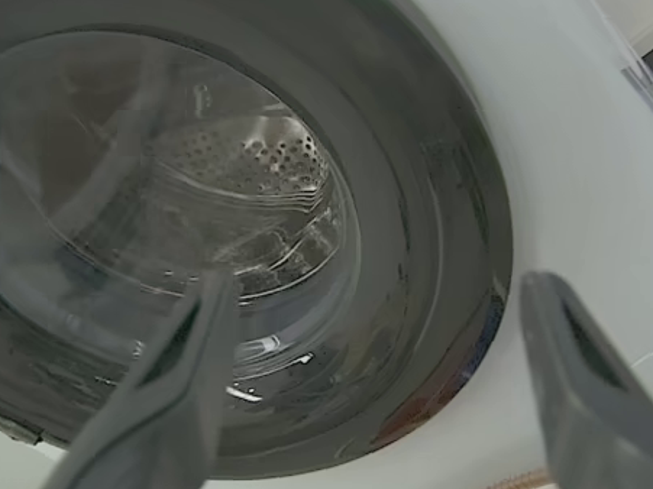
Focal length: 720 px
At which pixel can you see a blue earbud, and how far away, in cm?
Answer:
blue earbud not visible
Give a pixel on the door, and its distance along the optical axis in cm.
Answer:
142,174, 53.1 centimeters
